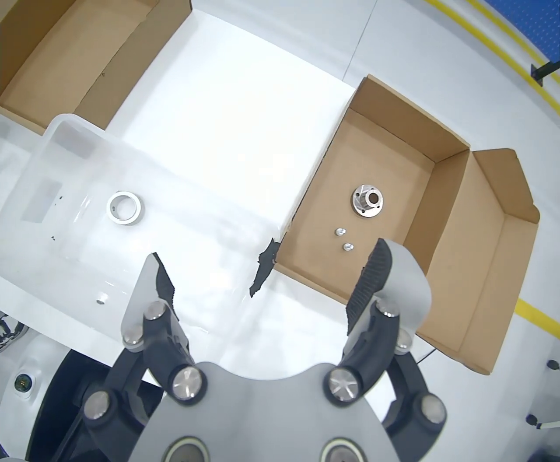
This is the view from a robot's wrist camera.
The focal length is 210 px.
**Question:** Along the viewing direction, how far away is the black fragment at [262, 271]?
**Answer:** Estimated at 0.250m.

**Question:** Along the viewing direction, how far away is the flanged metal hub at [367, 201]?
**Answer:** Estimated at 0.348m.

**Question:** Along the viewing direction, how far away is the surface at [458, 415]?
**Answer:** Estimated at 0.947m.

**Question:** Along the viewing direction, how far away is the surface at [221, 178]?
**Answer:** Estimated at 0.344m.

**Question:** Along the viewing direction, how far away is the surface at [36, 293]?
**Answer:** Estimated at 0.215m.

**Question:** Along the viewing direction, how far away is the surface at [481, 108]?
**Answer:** Estimated at 1.146m.

